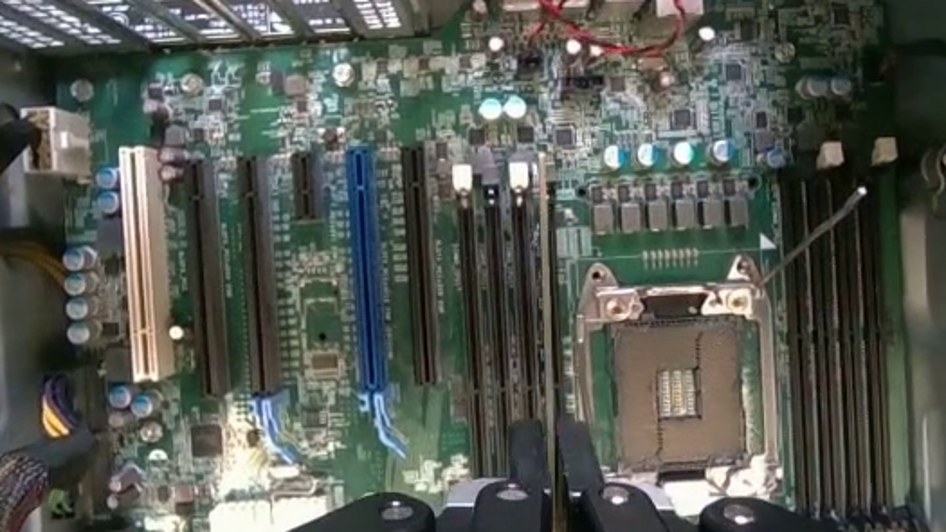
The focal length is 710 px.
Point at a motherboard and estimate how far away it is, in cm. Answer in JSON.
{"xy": [355, 256], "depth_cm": 26.7}
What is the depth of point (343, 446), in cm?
27.7
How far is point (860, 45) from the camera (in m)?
0.279
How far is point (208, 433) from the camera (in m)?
0.276
